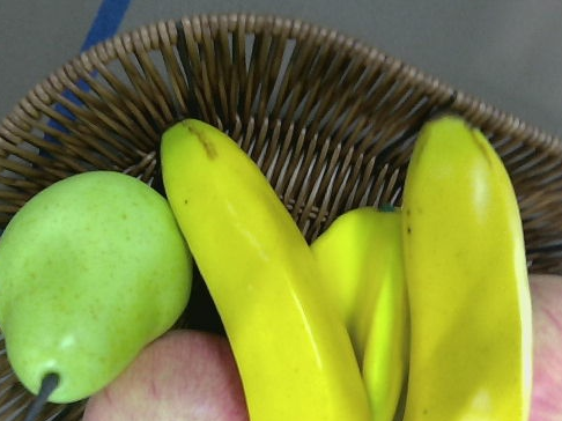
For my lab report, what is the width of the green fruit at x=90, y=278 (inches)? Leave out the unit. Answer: 2.9
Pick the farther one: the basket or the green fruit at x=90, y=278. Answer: basket
